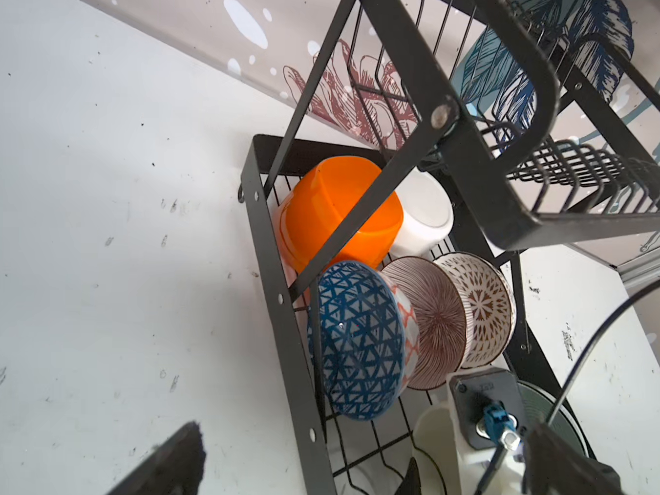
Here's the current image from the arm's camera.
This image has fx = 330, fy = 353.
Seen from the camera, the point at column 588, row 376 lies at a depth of 18.9 in.
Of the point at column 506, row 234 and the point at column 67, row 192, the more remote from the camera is the point at column 67, row 192.
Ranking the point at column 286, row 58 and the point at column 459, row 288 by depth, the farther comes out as the point at column 286, row 58.
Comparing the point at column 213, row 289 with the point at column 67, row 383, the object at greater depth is the point at column 213, row 289.
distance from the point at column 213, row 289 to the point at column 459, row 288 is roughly 8.7 in
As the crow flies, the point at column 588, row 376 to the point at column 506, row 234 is 21.2 in.
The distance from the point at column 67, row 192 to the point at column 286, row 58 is 12.4 in.
